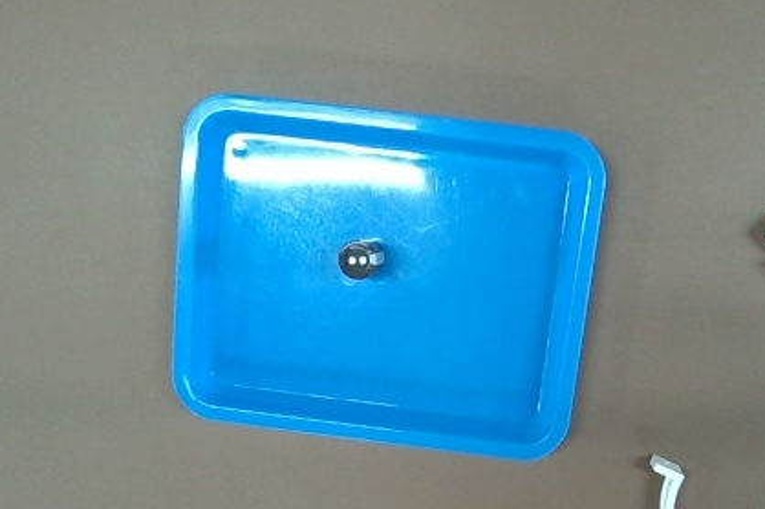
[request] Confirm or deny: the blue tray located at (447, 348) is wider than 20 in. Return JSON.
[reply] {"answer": false}
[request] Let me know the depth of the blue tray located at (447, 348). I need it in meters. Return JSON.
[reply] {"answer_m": 0.605}
